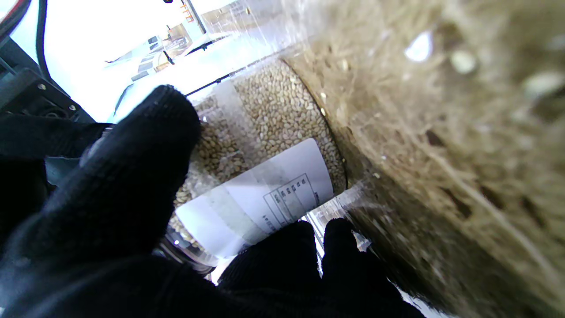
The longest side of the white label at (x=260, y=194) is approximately six centimetres.
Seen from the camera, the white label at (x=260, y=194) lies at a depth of ten centimetres.
